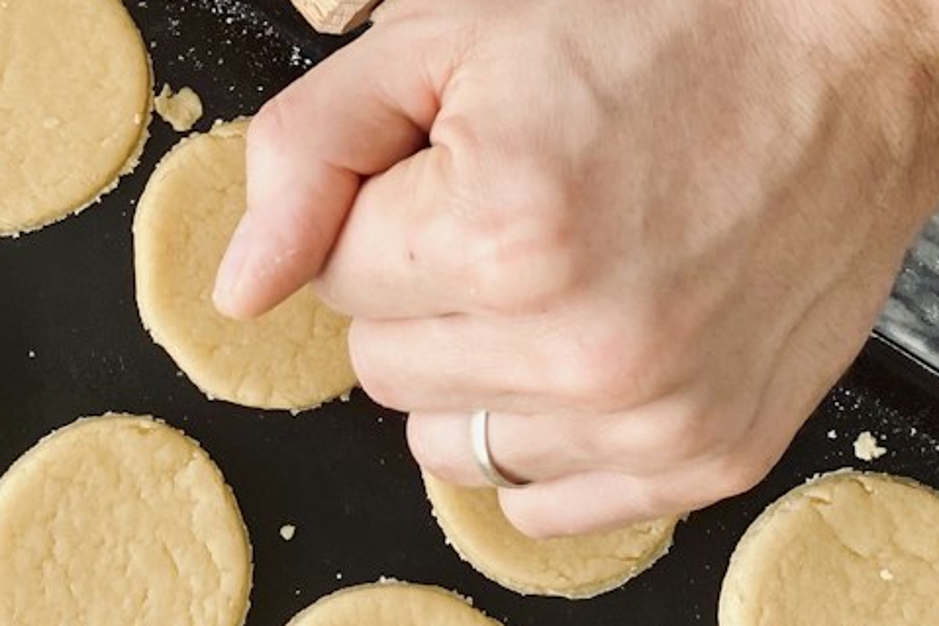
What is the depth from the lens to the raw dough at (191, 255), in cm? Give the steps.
Opposite edges: (181, 141), (319, 407)
Physical size across the view ≈ 6.3 cm
Size in the image = √((319 − 181)² + (407 − 141)²) = 300 px
Focal length ≈ 4280 px
Depth = focal length × physical size ÷ size in the image = 4280 × 6.3 ÷ 300 = 89.9 cm
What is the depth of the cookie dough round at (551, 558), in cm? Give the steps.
Opposite edges: (426, 492), (674, 538)
Physical size across the view ≈ 5.2 cm
Size in the image = √((674 − 426)² + (538 − 492)²) = 252 px
Depth = focal length × physical size ÷ size in the image = 4280 × 5.2 ÷ 252 = 88.3 cm
